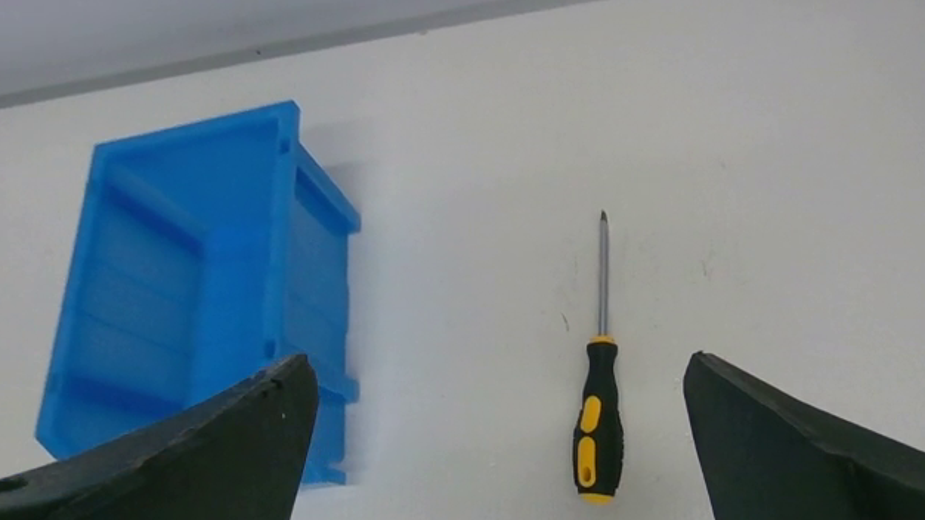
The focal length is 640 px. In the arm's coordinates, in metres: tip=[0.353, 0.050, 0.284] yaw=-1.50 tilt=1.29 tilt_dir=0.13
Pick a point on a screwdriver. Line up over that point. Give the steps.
Screwdriver: pixel (600, 432)
Going straight down, the gripper lands at: (591, 483)
Error right in the picture ≈ 0.007 m
Error up in the picture ≈ 0.029 m
Picture right, in the arm's axes = (cos(yaw), sin(yaw)) = (cos(-1.50), sin(-1.50)) = (0.071, -0.997)
Picture up, in the arm's axes = (-sin(yaw), cos(yaw)) = (0.997, 0.071)
Move = error right × picture right + error up × picture up = 0.007 × (0.071, -0.997) + 0.029 × (0.997, 0.071) = (0.029, -0.005) m
Goal = tip + move = (0.353, 0.050) + (0.029, -0.005) = (0.382, 0.045) m
Length of the move = √(0.029² + (-0.005)²) = 0.029 m
Lined up before moving (within 0.02 m)? 0.029 ≥ 0.02, so no
